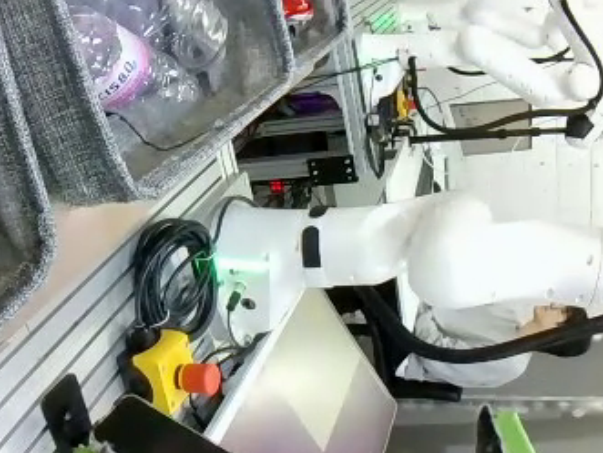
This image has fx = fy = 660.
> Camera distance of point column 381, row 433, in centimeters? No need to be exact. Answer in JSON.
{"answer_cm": 120}
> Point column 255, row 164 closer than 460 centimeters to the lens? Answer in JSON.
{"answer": true}
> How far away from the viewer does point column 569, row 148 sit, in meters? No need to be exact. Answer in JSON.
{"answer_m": 3.29}
